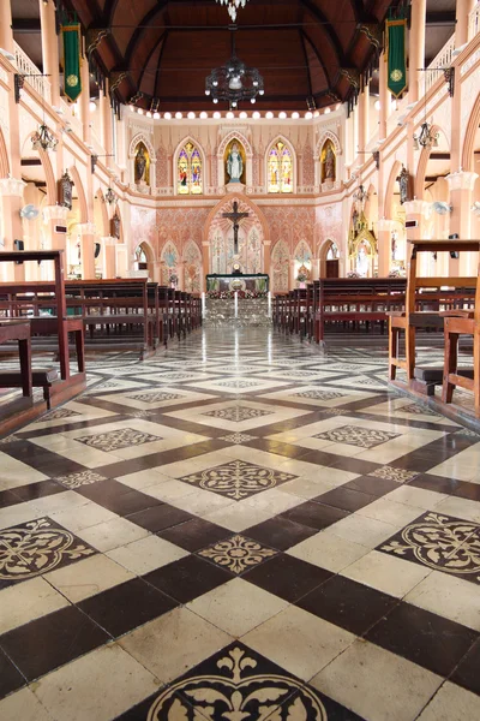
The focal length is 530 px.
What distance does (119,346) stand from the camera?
7.86m

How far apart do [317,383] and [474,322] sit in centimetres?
211

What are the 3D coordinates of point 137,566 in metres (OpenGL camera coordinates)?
(-0.32, -0.64, -1.67)

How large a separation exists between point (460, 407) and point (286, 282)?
2262cm

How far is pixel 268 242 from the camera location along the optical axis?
25.2 metres

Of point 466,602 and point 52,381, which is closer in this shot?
point 466,602

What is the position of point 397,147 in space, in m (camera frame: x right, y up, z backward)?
(5.00, 6.75, -16.92)

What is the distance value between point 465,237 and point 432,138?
312 cm

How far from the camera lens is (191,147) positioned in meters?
25.6

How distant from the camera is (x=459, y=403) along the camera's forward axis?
149 inches

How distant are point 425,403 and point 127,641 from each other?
3.20 metres

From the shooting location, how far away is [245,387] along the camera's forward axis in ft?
16.4

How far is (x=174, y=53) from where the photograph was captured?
79.6 feet

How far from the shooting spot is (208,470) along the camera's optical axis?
2596 mm

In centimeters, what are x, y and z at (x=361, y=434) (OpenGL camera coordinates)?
(74, -45, -323)

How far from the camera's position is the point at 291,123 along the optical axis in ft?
83.2

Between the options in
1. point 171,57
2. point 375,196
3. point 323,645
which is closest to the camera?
point 323,645

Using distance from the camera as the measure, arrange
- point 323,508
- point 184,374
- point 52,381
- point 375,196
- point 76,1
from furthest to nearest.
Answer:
point 375,196 → point 76,1 → point 184,374 → point 52,381 → point 323,508

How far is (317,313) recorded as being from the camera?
873 cm

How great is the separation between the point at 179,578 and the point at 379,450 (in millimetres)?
1610

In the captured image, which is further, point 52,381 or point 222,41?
point 222,41

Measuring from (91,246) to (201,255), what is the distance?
7.81 metres

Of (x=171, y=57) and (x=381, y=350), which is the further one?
(x=171, y=57)
